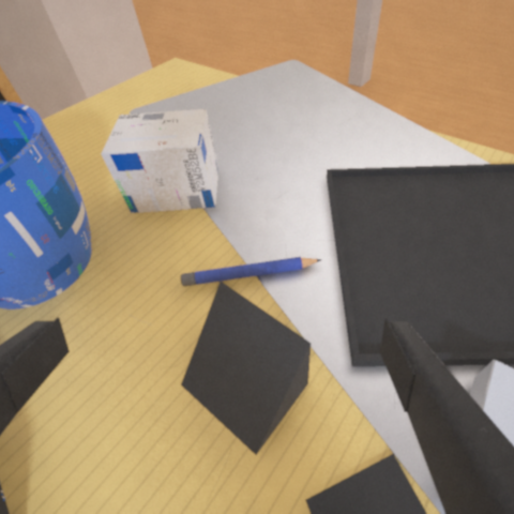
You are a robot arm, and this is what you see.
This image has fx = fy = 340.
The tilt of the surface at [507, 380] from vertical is 90 degrees.
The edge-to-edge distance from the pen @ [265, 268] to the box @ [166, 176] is 8.2 cm.
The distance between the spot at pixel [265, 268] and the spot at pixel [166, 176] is 12.3 cm.
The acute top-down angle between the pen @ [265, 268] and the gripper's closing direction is 9 degrees.
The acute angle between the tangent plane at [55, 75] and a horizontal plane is 90 degrees.
